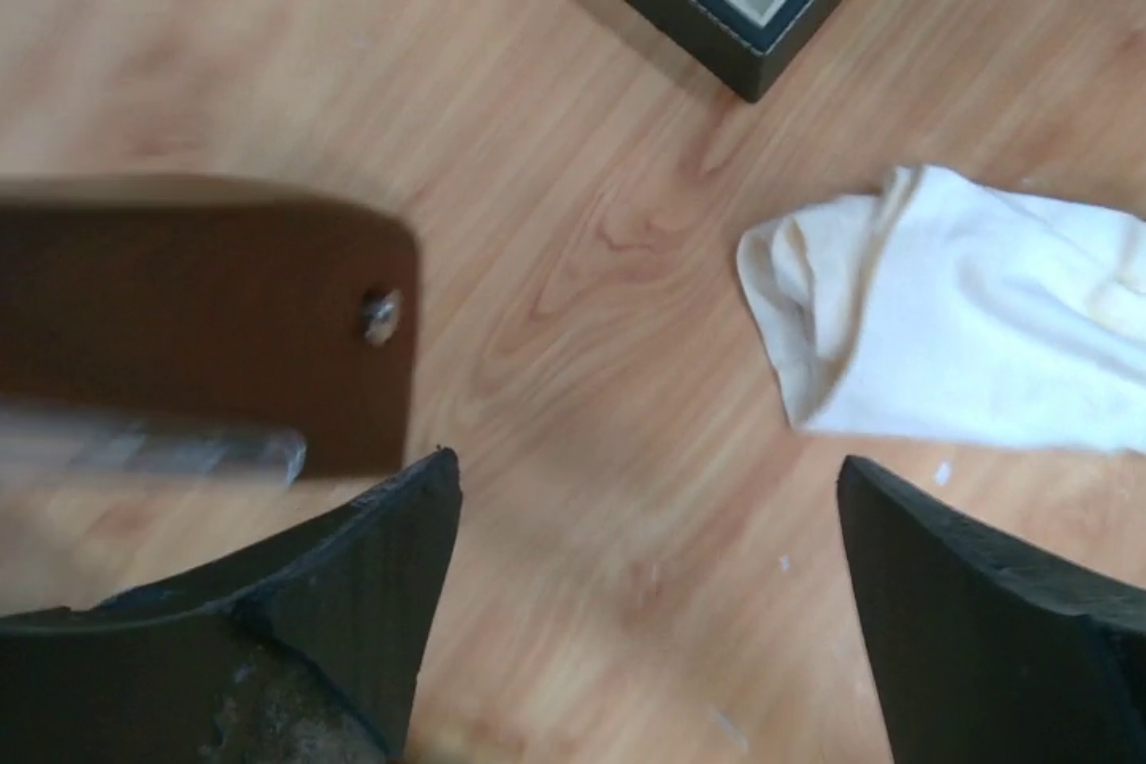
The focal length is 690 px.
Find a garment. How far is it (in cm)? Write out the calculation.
Pixel: (987, 317)
Endpoints: (1018, 448), (1045, 200)
Apparent size = √((1045 − 1018)² + (448 − 200)²) = 249 px
Actual size ≈ 8.9 cm
Distance from the camera = focal length × actual size / apparent size = 690 × 8.9 / 249 = 24.7 cm
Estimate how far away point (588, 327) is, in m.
0.274
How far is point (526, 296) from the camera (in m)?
0.275
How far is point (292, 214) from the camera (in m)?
0.203
